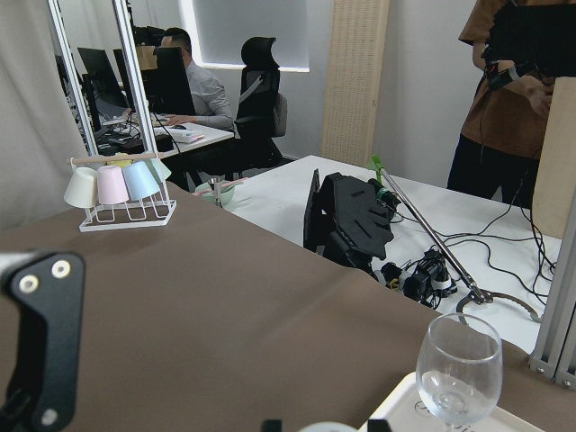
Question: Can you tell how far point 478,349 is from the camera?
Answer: 39.7 centimetres

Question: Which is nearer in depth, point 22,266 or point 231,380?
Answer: Point 22,266

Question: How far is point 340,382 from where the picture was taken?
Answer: 58.9 centimetres

